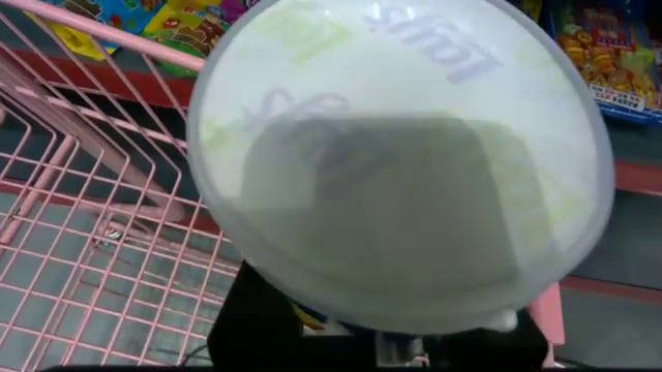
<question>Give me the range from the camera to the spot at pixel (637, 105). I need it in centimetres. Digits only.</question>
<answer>42.2</answer>
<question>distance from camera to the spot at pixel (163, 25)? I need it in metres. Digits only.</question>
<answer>0.406</answer>
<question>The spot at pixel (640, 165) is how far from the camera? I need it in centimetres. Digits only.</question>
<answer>42.8</answer>
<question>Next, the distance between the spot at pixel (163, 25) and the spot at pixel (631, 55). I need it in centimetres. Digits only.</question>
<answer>61.7</answer>
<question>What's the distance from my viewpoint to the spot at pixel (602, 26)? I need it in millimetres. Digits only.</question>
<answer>478</answer>
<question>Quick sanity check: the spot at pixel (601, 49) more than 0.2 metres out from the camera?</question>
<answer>Yes</answer>
